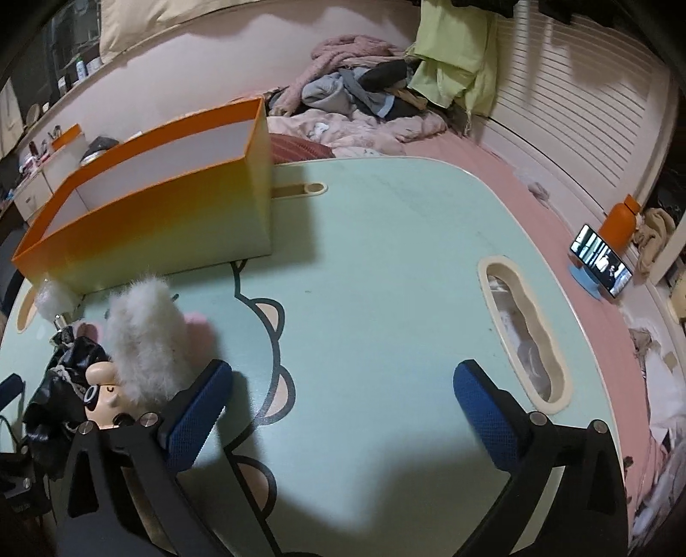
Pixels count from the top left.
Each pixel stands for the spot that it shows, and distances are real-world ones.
<question>If I drew a straight line from the point at column 334, row 353 to the point at column 526, row 342, how long would it be? Tell me briefly.</question>
<answer>approx 4.4 inches</answer>
<question>If I drew a straight line from the point at column 163, row 165 to the point at column 253, row 215, how long would it be? Tell me briefly.</question>
<answer>approx 6.2 inches</answer>
<question>If I drew a straight line from the point at column 330, row 280 to the point at column 416, row 199, how long would it be? Tell me briefly.</question>
<answer>approx 4.1 inches</answer>
